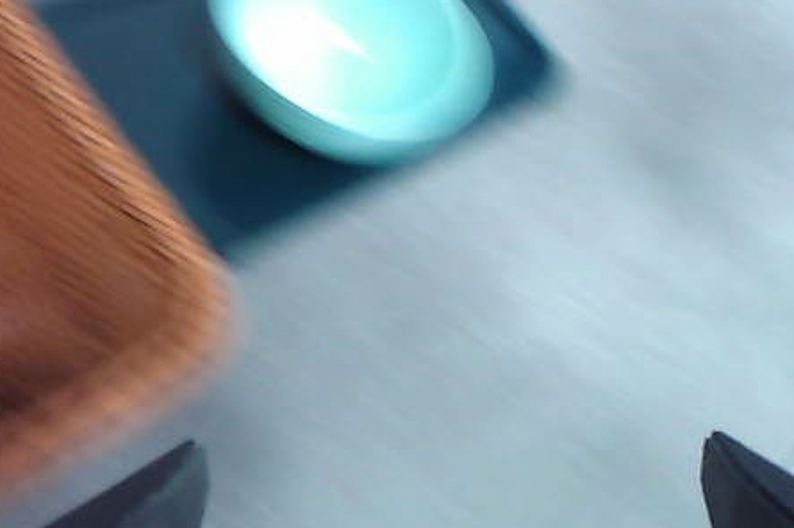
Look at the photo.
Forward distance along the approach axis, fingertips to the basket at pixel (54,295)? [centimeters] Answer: roughly 18.9 centimeters
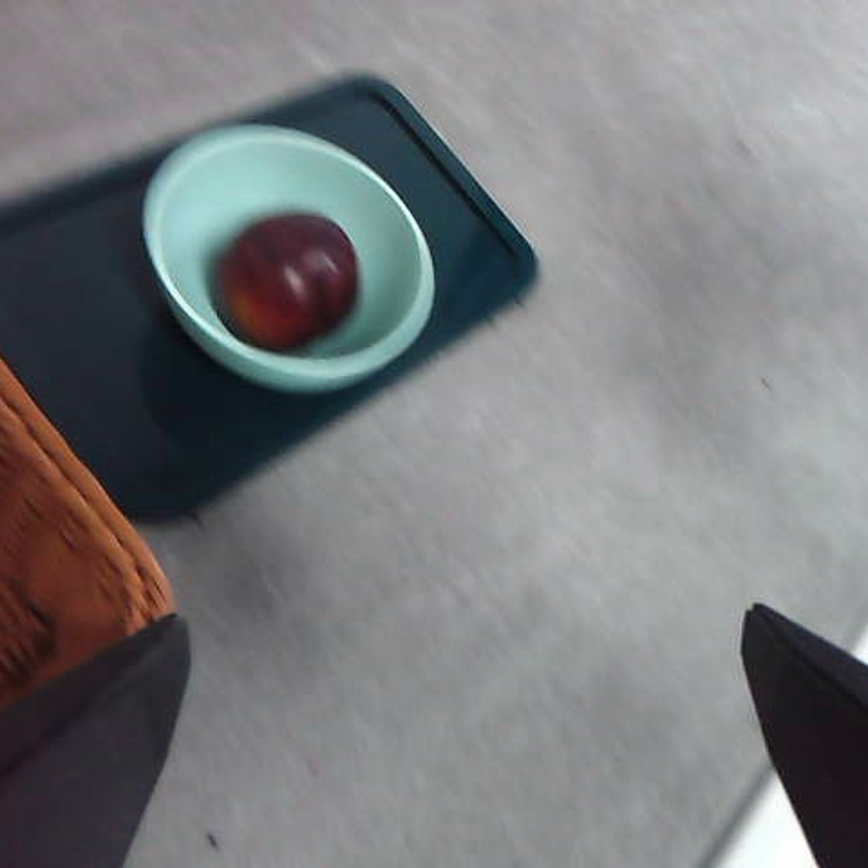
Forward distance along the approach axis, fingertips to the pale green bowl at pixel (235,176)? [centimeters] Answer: roughly 29.4 centimeters
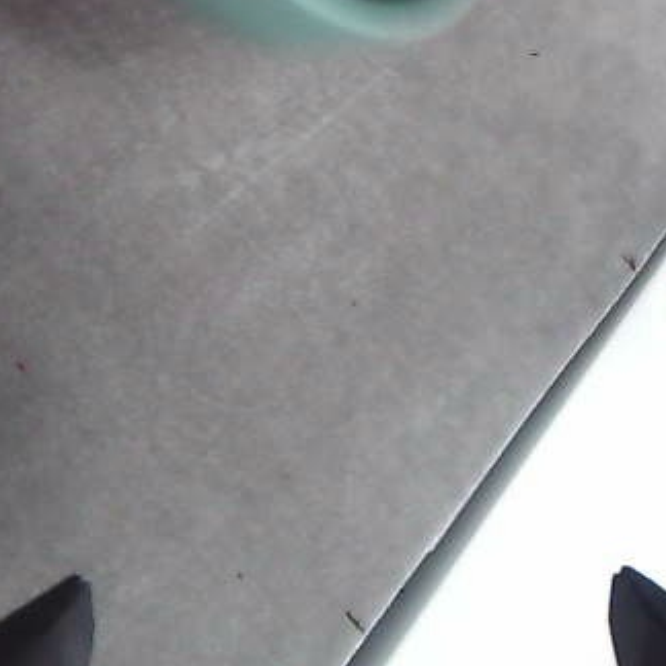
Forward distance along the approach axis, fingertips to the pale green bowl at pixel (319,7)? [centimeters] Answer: roughly 14.8 centimeters
